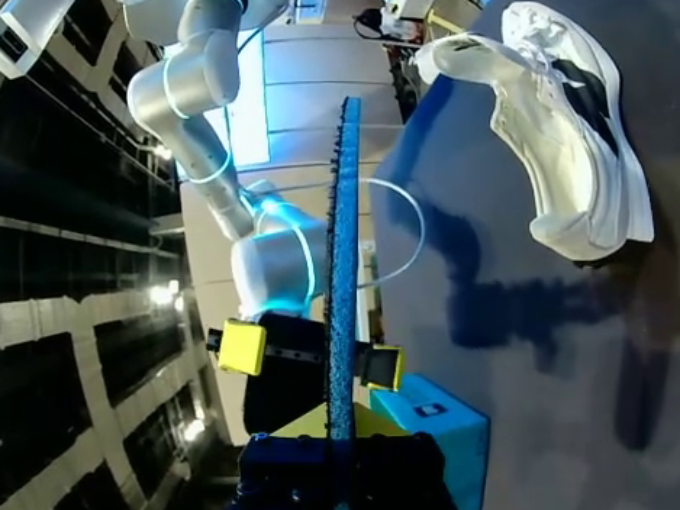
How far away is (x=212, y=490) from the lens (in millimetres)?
5204

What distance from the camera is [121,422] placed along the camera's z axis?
3.758 metres

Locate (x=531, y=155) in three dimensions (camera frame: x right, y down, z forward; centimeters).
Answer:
(16.6, -9.2, 22.2)

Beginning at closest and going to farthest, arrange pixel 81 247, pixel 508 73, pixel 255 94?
pixel 508 73, pixel 255 94, pixel 81 247

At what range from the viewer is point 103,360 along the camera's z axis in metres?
3.826

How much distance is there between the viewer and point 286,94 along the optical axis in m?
2.271

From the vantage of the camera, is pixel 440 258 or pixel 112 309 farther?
pixel 112 309

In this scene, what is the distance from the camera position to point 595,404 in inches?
8.36

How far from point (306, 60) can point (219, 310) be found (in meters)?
2.254

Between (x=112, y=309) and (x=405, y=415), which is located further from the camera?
(x=112, y=309)

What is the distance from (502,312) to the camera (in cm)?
40.5

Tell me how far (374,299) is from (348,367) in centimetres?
205.0

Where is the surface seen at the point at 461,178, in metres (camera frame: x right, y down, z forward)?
(0.211, -0.137, 0.497)

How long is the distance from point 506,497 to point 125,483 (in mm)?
6134

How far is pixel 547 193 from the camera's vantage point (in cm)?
21.5

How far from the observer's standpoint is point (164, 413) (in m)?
4.973

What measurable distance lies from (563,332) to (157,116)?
0.642 metres
